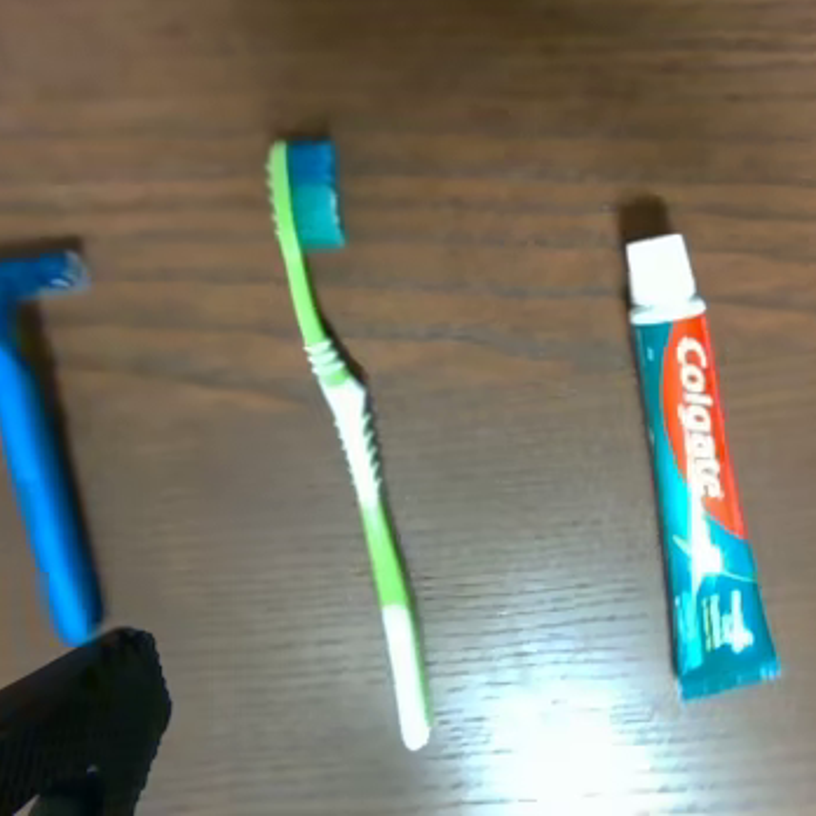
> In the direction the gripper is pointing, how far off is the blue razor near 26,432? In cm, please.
About 11.3cm along the axis.
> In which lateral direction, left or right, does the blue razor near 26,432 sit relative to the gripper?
I'd say left.
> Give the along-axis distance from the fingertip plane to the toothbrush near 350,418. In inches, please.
4.9in forward.
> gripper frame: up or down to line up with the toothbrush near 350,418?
Go down.
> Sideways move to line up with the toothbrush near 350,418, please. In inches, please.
That's 1.7in to the left.
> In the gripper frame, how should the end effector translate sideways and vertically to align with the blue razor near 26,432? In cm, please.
You'd move 13.2cm to the left and 3.0cm down.
